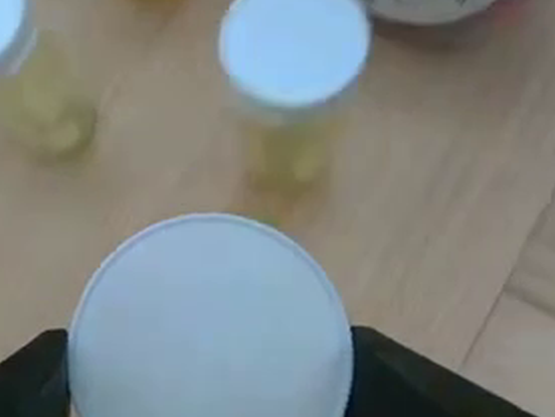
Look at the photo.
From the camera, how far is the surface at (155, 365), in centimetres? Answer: 9.6 centimetres
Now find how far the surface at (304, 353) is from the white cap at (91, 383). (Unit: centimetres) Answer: 3.2 centimetres
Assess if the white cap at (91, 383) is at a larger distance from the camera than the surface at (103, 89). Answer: no
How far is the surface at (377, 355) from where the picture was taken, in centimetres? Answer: 9.7 centimetres
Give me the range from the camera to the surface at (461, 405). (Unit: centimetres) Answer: 8.2 centimetres
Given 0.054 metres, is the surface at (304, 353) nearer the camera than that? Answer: no
